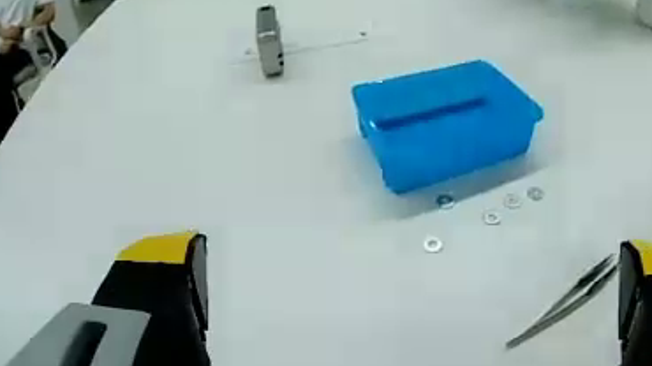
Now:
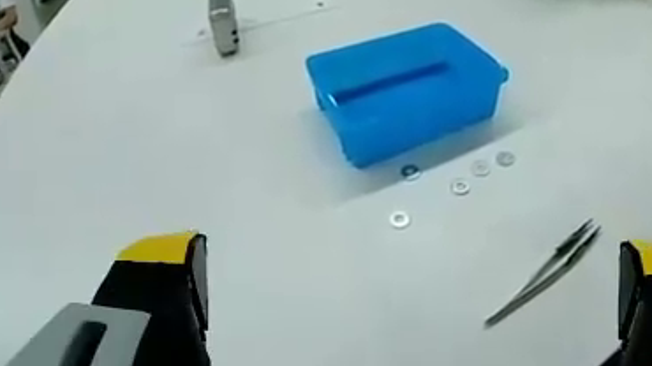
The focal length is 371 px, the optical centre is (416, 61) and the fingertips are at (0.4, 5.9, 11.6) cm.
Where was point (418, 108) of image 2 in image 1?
[456, 140]
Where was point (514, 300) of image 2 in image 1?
[535, 325]
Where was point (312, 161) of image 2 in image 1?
[351, 184]
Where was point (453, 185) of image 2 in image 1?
[485, 216]
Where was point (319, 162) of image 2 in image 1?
[358, 186]
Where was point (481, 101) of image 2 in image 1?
[516, 137]
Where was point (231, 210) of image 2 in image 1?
[263, 222]
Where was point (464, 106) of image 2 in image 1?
[500, 141]
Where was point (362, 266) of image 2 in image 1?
[393, 287]
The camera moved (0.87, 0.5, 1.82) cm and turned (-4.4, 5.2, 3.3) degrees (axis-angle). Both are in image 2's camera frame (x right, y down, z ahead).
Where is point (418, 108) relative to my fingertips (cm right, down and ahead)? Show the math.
Same point in image 1: (456, 140)
Lens distortion: small
Corrected for the turn = (456, 140) rotated by (4.4, -5.2, -3.3) degrees = (425, 109)
Disparity in x = 425 - 418 = 7 px, too small to triangulate
Depth by eye: about 30.3 cm
Right of the camera = (x - centre x) * depth / focal length = (418 - 416) * 30.3 / 371 = 0.2 cm
Down from the camera = (y - centre y) * depth / focal length = (108 - 61) * 30.3 / 371 = 3.8 cm
From the fingertips = (right, down, depth) - fingertips = (0.2, 3.8, 30.3) - (0.4, 5.9, 11.6) = (-0.2, -2.1, 18.7) cm
Is that point where the fingertips would close? no
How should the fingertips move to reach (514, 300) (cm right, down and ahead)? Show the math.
Same point in image 1: (535, 325)
Lens distortion: too large to triangulate
Depth by eye: about 20.9 cm
Right of the camera: about 6.7 cm
Down from the camera: about 16.4 cm
From the fingertips = (right, down, depth) - fingertips = (6.7, 16.4, 20.9) - (0.4, 5.9, 11.6) = (6.3, 10.5, 9.3) cm
Is that point where the fingertips would close? no
